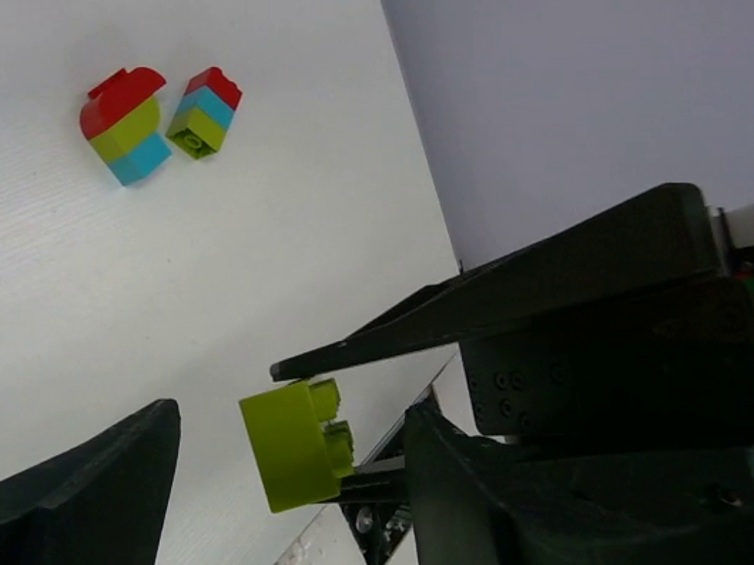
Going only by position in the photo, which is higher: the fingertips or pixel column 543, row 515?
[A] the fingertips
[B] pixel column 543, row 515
[A]
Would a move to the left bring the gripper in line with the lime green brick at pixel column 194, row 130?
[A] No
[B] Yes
[B]
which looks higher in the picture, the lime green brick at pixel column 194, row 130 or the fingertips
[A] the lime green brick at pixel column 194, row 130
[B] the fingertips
[A]
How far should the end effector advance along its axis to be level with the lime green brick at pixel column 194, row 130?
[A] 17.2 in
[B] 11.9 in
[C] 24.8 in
[B]
